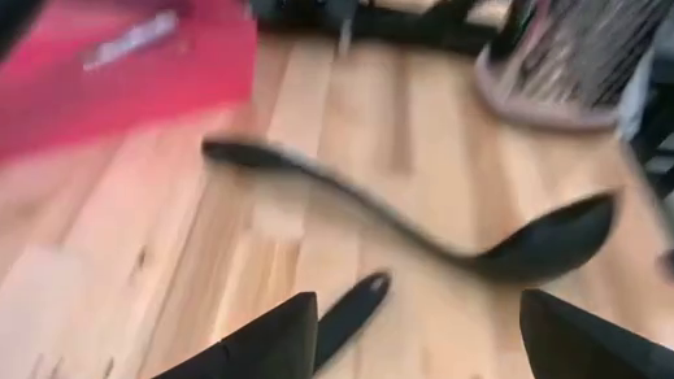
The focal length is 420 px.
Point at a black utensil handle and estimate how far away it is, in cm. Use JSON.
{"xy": [348, 316], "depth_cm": 27.2}
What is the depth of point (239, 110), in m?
0.390
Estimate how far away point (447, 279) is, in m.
0.310
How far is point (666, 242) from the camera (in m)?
0.371
